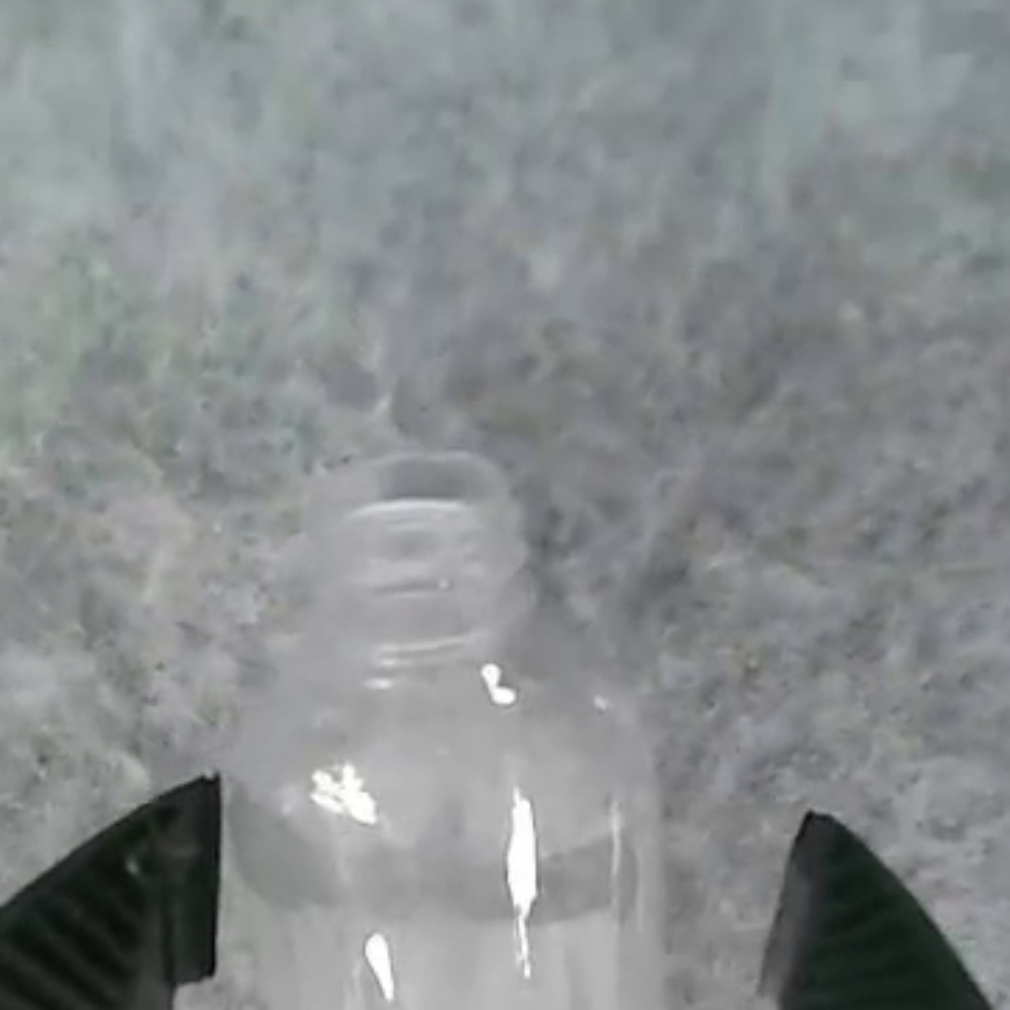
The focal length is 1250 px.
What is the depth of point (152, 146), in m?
0.117
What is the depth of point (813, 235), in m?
0.116
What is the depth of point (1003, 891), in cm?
14.8
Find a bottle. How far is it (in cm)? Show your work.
Pixel: (445, 807)
Edges: (237, 887), (658, 867)
Span in the image = √((658 − 237)² + (887 − 867)²) = 421 px
Real span ≈ 4.8 cm
Distance from the camera = focal length × real span / span in the image = 1250 × 4.8 / 421 = 14.3 cm
